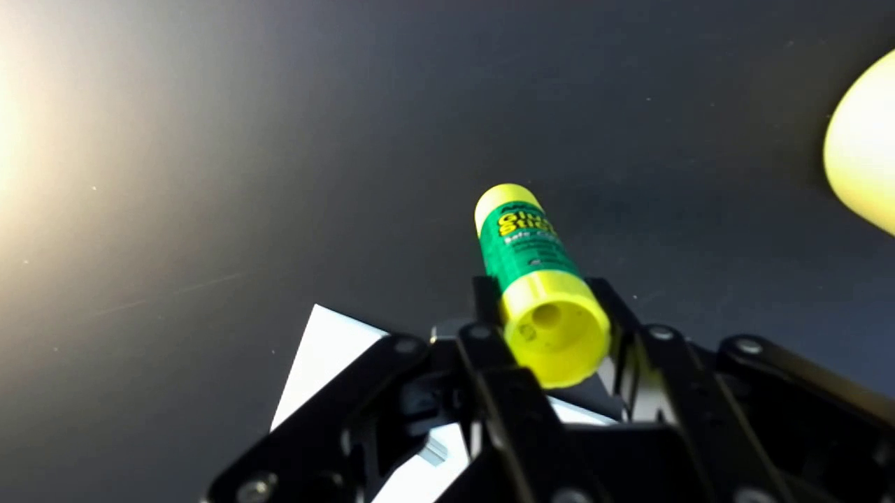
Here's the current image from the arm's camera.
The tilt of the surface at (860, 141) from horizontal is 88°.
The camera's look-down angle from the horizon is 65°.
